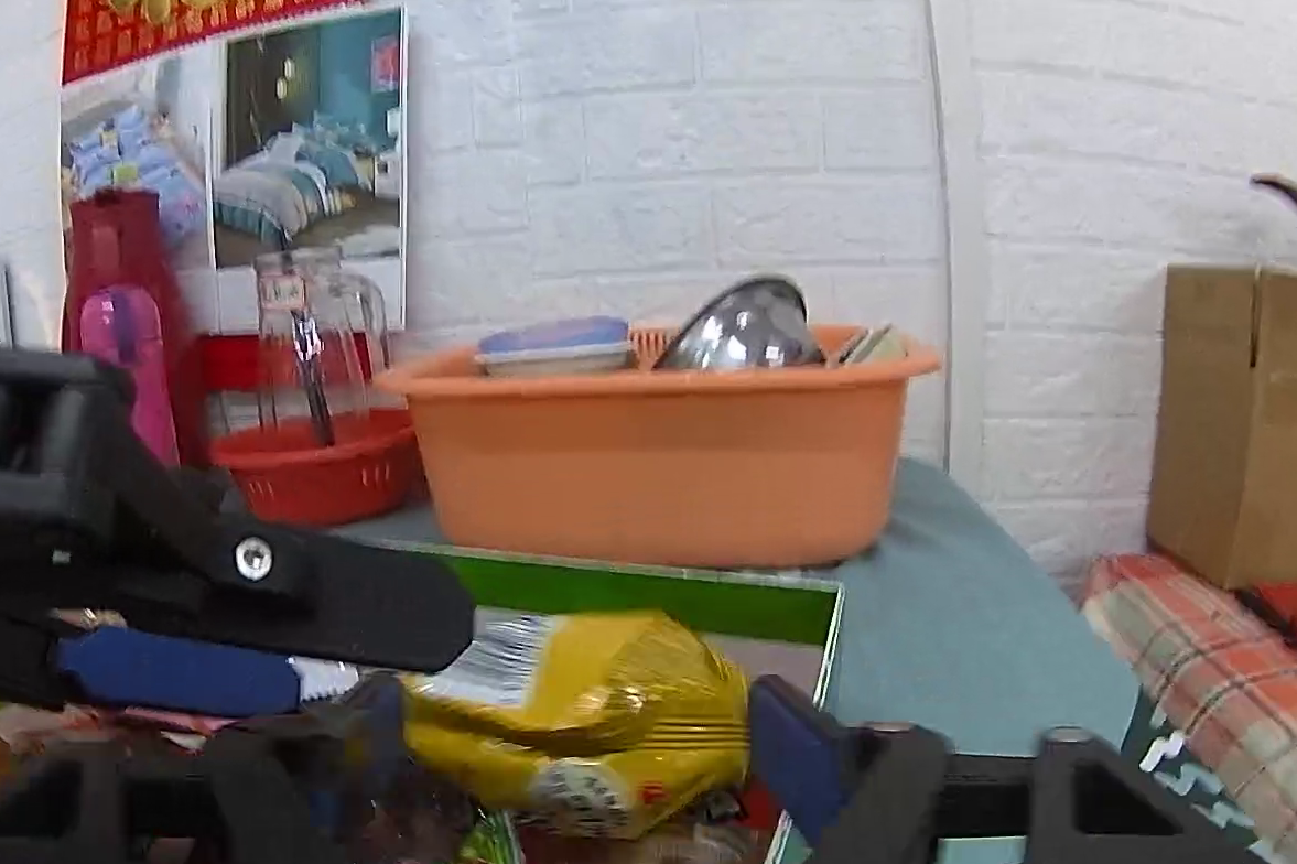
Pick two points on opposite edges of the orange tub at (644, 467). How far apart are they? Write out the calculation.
Physical size ≈ 26.8 cm
Opposite edges: (416, 433), (896, 459)
Size in the image = √((896 − 416)² + (459 − 433)²) = 481 px
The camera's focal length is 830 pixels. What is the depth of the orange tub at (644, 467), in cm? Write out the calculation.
Depth = focal length × physical size / size in the image = 830 × 26.8 / 481 = 46.2 cm
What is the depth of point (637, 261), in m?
0.645
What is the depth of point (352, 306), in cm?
61.2
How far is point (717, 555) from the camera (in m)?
0.441
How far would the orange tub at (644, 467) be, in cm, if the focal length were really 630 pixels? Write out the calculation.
Depth = focal length × physical size / size in the image = 630 × 26.8 / 481 = 35.1 cm
